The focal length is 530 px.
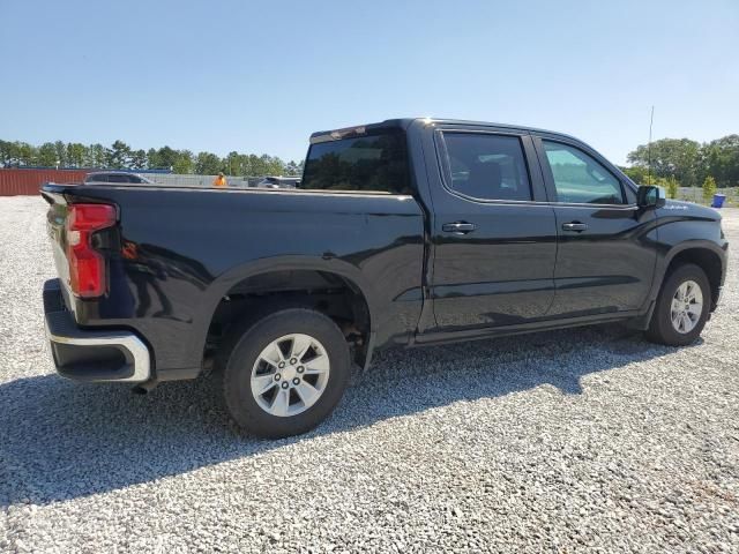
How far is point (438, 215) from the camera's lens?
135 inches

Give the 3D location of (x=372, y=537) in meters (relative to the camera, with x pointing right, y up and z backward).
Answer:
(0.01, -1.11, -2.25)

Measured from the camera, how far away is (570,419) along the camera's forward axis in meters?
3.41

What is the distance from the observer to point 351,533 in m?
2.27

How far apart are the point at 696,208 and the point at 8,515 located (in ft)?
18.5

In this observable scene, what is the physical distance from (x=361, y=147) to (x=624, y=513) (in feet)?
9.38

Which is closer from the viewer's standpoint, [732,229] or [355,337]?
[355,337]

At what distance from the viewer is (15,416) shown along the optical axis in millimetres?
3271

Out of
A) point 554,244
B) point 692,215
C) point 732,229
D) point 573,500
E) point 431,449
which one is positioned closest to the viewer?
point 573,500

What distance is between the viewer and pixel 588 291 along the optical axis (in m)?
4.27

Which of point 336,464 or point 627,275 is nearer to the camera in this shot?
point 336,464

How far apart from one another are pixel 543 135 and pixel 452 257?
1.43 m

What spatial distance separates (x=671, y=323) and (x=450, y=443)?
303 centimetres

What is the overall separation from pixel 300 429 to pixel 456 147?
216cm

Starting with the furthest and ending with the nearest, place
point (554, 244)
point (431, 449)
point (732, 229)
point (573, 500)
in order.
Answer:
point (732, 229) > point (554, 244) > point (431, 449) > point (573, 500)

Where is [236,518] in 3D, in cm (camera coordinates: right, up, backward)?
(-59, -108, -235)

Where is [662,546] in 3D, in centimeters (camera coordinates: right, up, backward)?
(124, -114, -224)

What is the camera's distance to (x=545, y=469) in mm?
2812

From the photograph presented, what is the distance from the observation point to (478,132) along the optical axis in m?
3.86

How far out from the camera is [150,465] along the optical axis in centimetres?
278

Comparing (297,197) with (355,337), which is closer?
(297,197)

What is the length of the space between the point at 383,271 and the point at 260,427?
1167 mm

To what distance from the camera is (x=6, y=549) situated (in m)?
2.11
